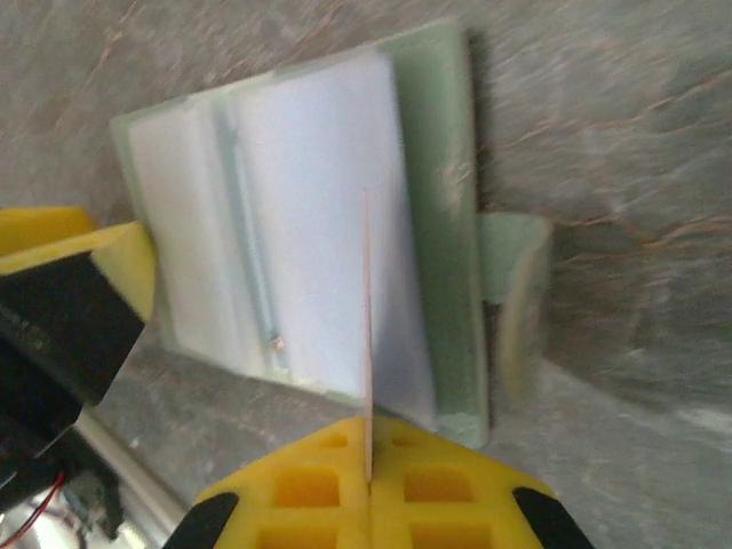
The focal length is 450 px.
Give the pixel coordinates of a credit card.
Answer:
(367,325)

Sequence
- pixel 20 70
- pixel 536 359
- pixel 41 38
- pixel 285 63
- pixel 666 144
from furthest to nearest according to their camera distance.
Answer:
pixel 20 70 → pixel 41 38 → pixel 285 63 → pixel 536 359 → pixel 666 144

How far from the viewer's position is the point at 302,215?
5.08 inches

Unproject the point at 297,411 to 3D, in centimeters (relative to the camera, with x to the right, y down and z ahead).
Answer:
(-2.8, 5.4, 17.0)

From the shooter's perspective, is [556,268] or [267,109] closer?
[556,268]

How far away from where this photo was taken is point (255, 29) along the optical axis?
0.434ft

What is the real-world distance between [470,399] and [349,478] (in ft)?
0.192

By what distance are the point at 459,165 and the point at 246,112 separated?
69 millimetres

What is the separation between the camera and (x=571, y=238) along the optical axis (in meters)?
0.095

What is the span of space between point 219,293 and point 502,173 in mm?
116

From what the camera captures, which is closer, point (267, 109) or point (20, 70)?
point (267, 109)

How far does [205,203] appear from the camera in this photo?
0.161m

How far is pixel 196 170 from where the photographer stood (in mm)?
159

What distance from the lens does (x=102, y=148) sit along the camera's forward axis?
0.207 m

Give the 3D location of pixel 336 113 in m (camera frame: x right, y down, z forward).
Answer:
(-0.008, -0.039, 0.112)

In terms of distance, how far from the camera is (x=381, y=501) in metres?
0.061

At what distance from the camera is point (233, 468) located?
0.704 ft

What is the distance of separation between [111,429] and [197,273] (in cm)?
20.1
